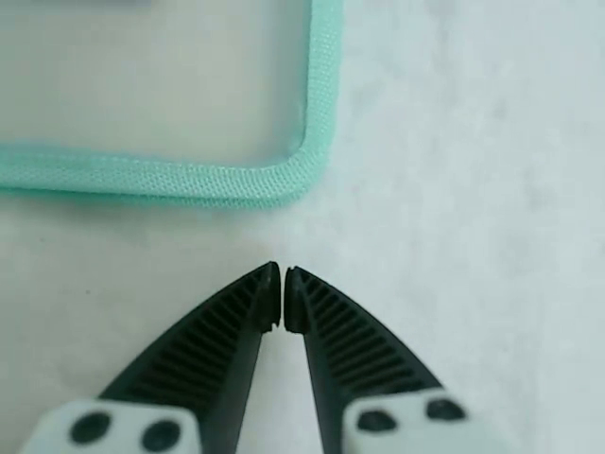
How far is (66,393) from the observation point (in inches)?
5.95

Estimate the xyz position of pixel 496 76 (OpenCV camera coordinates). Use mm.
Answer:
(79, -64, 182)

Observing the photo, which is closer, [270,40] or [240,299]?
[240,299]

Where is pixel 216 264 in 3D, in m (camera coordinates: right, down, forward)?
(-0.036, 0.014, 0.162)

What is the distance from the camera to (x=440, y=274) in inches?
6.87

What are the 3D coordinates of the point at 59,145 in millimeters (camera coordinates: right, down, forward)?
(-93, -30, 157)

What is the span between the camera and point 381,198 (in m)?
0.173

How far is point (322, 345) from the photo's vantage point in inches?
3.97

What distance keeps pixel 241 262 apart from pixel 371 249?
0.169 feet

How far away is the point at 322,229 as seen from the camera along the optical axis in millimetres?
169

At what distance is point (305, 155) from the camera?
161mm

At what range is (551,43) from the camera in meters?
0.186

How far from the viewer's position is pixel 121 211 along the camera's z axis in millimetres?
160

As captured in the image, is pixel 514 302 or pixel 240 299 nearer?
pixel 240 299

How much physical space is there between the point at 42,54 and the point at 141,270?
0.090 meters

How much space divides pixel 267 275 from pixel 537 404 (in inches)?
5.06

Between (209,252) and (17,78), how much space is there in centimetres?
9.7

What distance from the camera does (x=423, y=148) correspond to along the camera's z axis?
0.179 meters

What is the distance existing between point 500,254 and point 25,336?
0.185 metres

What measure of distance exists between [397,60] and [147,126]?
0.105 m
